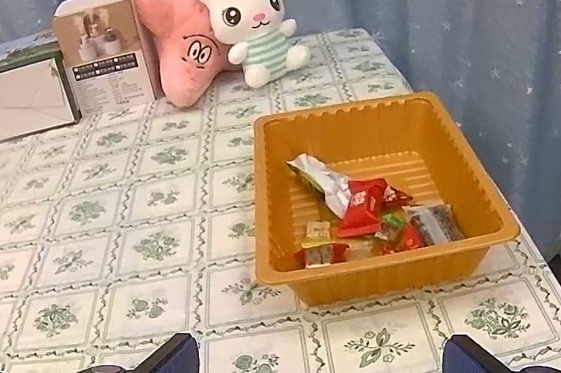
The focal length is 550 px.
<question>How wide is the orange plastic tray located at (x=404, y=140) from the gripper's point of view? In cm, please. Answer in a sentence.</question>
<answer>The orange plastic tray located at (x=404, y=140) is roughly 21.3 centimetres across.</answer>
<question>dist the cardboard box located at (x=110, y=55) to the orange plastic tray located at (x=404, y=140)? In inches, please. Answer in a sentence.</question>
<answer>The cardboard box located at (x=110, y=55) and the orange plastic tray located at (x=404, y=140) sit about 19.1 inches from each other.</answer>
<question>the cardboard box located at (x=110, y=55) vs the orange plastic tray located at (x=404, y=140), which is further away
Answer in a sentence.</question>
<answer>Out of the cardboard box located at (x=110, y=55) and the orange plastic tray located at (x=404, y=140), the one further from the camera is the cardboard box.</answer>
